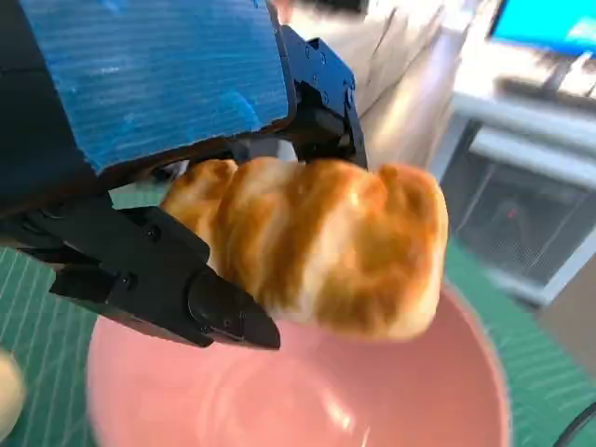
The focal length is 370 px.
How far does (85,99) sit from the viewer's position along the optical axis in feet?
0.171

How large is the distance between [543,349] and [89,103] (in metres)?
0.387

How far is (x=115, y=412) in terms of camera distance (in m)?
0.139

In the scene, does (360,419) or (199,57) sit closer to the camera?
(199,57)

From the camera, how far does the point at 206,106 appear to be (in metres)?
0.065

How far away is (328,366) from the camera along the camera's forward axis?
9.77 inches

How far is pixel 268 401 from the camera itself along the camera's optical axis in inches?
9.05

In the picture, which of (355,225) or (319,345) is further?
(319,345)

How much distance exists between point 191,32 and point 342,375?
9.07 inches

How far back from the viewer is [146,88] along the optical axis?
57mm

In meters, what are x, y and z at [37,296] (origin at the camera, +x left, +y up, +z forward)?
(0.191, -0.052, 0.266)

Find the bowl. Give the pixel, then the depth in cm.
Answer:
[391, 401], 22.0 cm

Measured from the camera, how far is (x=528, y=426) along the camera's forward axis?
25.8 centimetres

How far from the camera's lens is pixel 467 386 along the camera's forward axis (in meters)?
0.188

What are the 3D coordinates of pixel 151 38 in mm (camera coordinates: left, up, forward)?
(23, 29, 57)

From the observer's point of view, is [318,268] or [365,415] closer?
[318,268]

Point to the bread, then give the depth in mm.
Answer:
[326,246], 110 mm

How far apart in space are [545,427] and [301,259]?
0.882ft

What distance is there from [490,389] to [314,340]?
113 millimetres
